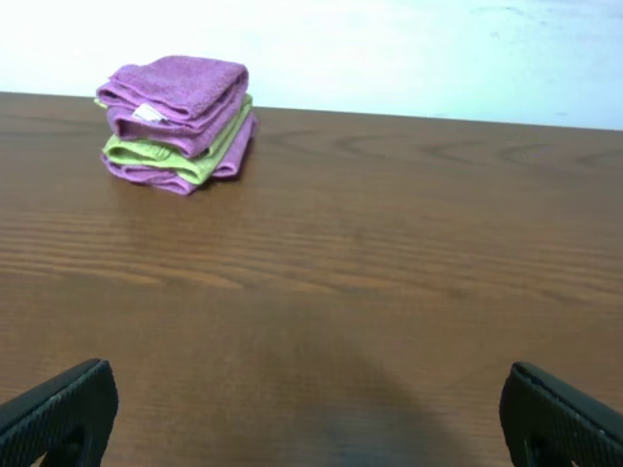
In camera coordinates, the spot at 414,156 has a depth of 0.510 metres.
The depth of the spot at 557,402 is 0.076 metres.
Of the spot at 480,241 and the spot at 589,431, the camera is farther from the spot at 480,241.
